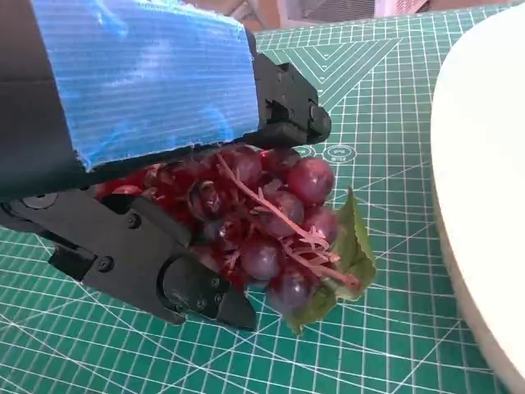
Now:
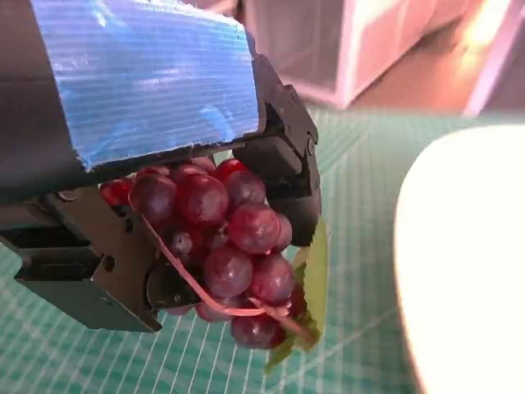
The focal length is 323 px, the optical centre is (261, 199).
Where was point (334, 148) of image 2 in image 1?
[362, 61]
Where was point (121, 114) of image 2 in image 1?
on the gripper
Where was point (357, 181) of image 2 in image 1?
[389, 94]
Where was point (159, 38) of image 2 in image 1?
on the gripper
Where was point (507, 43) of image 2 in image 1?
out of view
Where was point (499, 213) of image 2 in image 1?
out of view
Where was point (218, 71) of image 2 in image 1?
moved
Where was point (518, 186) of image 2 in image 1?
out of view
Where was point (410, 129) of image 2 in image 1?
[456, 29]
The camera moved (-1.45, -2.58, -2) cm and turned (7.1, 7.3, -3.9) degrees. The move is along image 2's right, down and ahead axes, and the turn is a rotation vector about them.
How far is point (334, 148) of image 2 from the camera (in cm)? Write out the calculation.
Same point in image 1: (362, 61)
Lens distortion: small
Corrected for the turn = (362, 61) rotated by (-7.1, -7.3, 3.9) degrees = (322, 115)
Shift in y = 115 - 148 = -33 px
Pixels from centre = 115 - 199 = -84 px
Depth = (focal length * move down - pixels from centre * move ahead) / shift = (323 * (-2.58) - (-84) * (-2)) / (-33) = (-833.34 - 168) / (-33) = -1001.34 / (-33) = 30.3 cm
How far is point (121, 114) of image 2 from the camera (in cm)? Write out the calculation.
Same point in image 1: it moves with the camera, so can't triangulate
Estimated depth ≈ 5.3 cm
